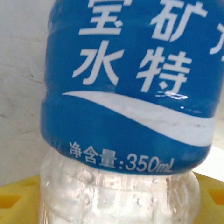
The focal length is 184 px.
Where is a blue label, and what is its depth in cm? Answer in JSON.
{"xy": [138, 93], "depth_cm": 5.6}
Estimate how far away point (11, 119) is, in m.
0.10
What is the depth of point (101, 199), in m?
0.06
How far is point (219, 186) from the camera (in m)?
0.07
